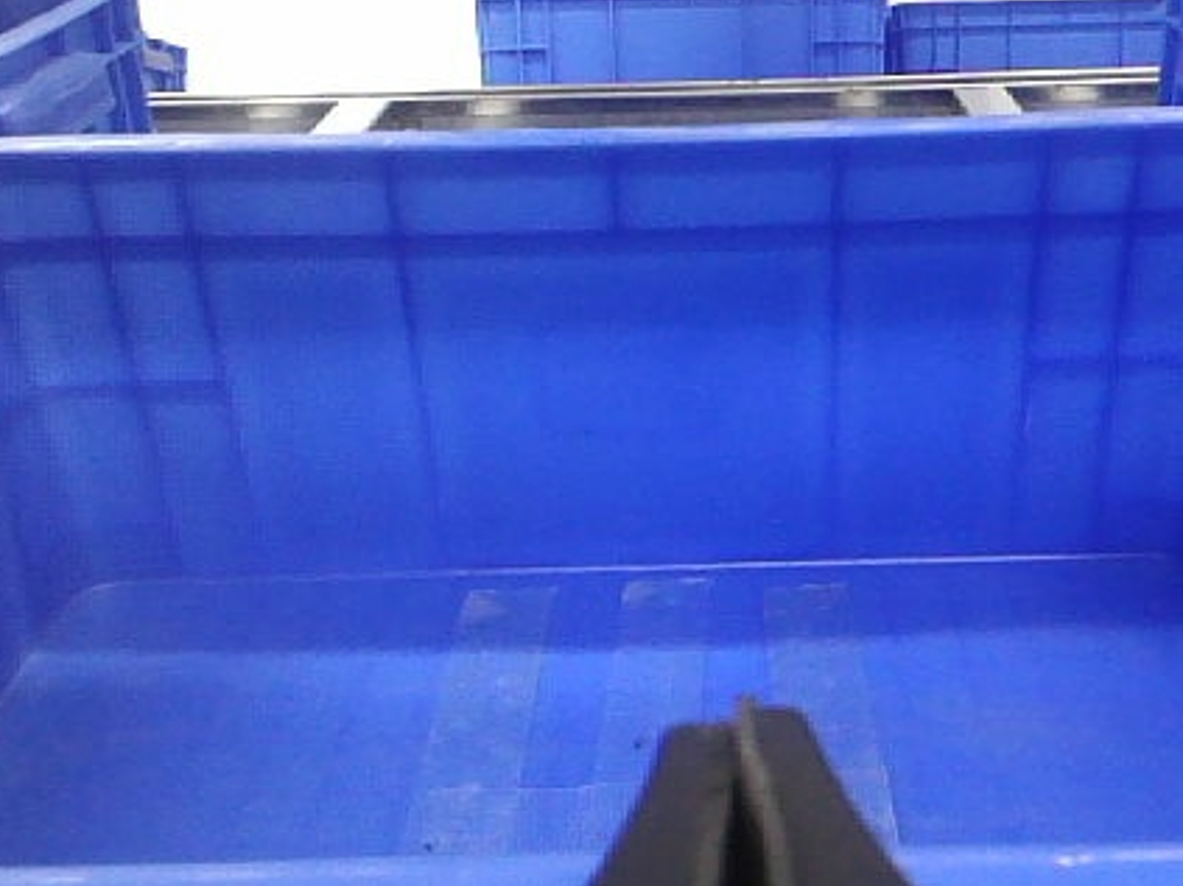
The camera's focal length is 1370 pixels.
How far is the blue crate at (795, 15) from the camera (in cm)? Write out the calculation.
True size ≈ 36.6 cm
Edges: (480, 26), (885, 16)
Size in pixels = √((885 − 480)² + (26 − 16)²) = 405 px
Distance = focal length × true size ÷ size in pixels = 1370 × 36.6 ÷ 405 = 123.8 cm
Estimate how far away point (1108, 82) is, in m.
0.989
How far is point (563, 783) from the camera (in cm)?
38.7
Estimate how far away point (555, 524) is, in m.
0.467
